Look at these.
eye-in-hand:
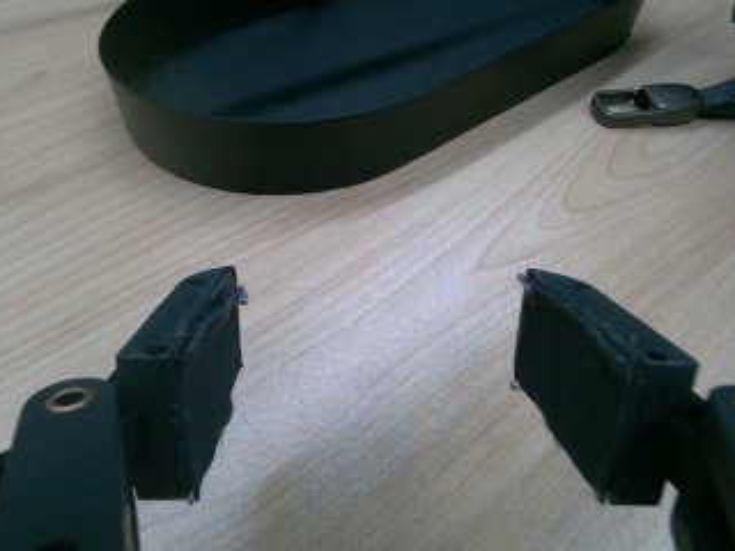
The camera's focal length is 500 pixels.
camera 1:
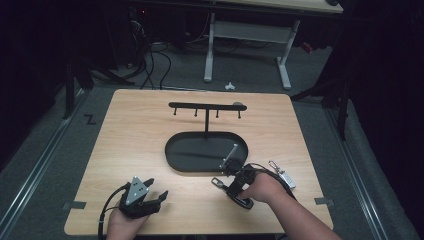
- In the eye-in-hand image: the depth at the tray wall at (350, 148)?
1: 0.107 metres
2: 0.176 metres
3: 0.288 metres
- 2
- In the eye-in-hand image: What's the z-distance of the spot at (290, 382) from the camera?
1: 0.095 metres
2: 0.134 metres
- 2
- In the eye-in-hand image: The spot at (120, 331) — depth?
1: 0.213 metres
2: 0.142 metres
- 2
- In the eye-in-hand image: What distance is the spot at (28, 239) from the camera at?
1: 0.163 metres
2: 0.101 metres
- 1
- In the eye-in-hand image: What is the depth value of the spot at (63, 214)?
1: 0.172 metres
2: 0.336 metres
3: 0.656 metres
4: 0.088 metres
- 1
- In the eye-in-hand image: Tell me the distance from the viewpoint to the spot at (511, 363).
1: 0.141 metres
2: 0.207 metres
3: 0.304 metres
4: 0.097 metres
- 1
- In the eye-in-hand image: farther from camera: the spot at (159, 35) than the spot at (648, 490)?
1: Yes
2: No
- 1
